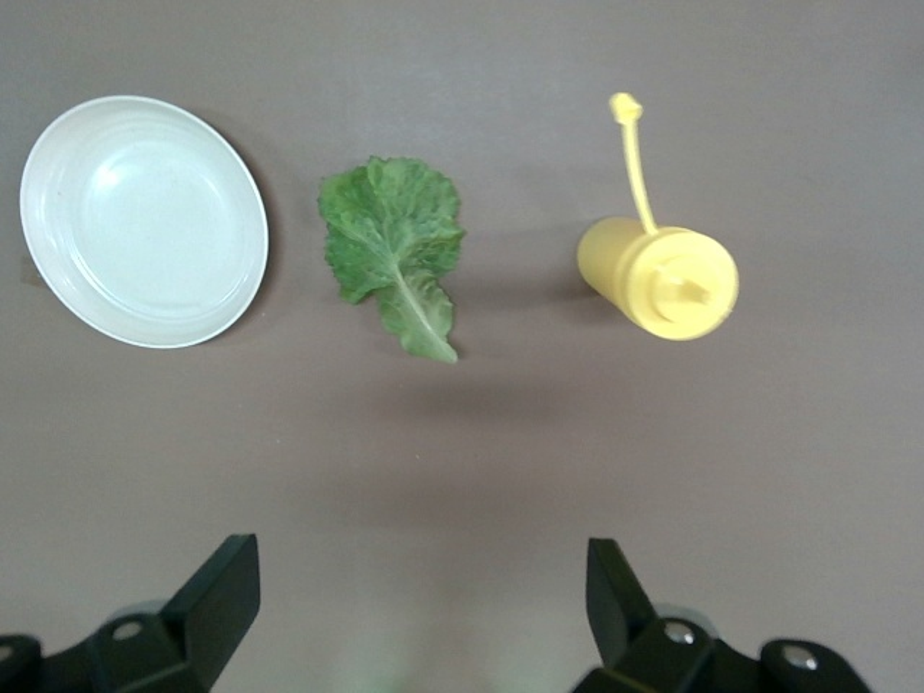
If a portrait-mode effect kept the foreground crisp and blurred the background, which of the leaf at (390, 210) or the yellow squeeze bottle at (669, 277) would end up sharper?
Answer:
The yellow squeeze bottle.
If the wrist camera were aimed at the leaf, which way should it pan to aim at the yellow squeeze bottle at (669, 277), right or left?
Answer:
Right.
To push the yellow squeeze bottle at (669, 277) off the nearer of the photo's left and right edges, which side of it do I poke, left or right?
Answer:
Left.
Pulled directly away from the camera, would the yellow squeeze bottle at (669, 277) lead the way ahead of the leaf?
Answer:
No.
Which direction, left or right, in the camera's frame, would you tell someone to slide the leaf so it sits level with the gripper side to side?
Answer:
Right.
